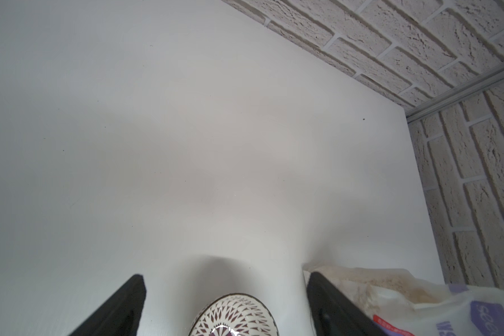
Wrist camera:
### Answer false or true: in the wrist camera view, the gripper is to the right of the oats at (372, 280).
false

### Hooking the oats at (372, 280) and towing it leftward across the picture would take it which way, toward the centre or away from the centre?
toward the centre

